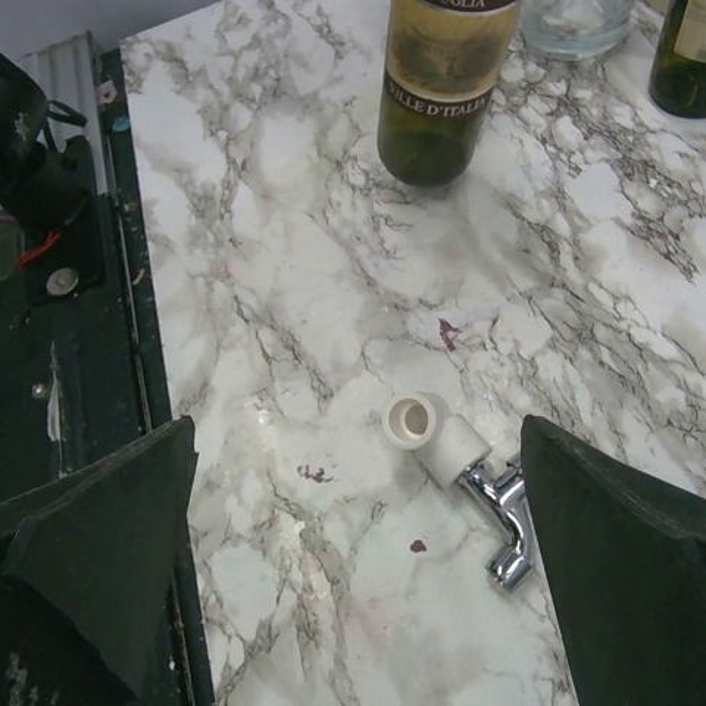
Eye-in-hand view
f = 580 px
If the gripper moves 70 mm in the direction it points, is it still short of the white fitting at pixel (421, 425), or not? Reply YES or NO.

YES.

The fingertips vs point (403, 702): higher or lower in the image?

Higher.

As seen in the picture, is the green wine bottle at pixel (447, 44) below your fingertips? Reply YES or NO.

NO.

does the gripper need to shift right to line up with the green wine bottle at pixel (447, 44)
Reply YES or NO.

YES.

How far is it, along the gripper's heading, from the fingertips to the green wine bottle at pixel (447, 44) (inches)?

Around 10.3 in.

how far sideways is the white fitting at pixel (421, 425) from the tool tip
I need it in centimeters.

3.1 cm to the right.

